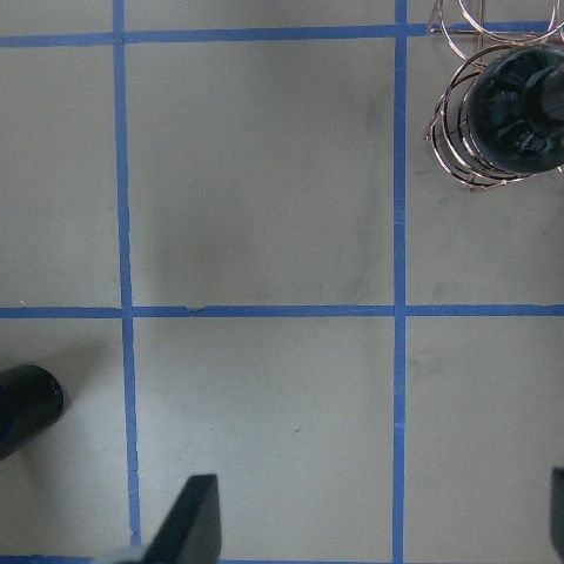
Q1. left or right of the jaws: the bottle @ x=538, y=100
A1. right

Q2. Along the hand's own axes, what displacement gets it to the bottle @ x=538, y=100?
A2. right 83 mm; up 137 mm; forward 115 mm

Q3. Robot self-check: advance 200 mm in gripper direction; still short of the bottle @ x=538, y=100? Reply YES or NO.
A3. NO

